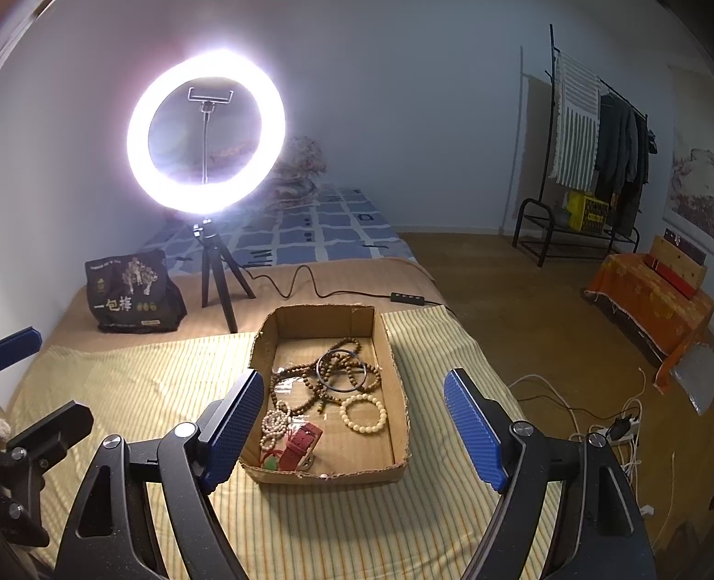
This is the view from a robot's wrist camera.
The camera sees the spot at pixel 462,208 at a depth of 181.4 cm.
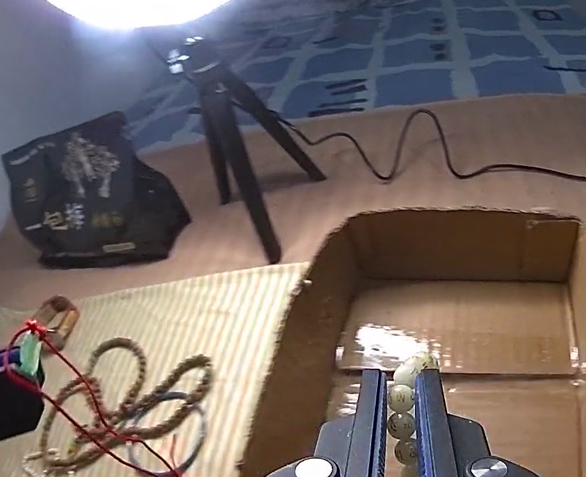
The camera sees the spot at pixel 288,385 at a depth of 23.8 cm.
